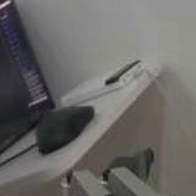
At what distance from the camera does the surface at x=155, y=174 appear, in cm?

Around 91.2 cm.

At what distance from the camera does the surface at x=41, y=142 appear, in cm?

Around 63.2 cm.

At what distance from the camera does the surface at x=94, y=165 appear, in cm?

Around 99.5 cm.

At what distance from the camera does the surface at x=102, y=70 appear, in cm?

Around 89.9 cm.

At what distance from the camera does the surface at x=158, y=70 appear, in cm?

Around 80.5 cm.

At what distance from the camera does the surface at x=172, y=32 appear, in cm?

Around 77.8 cm.

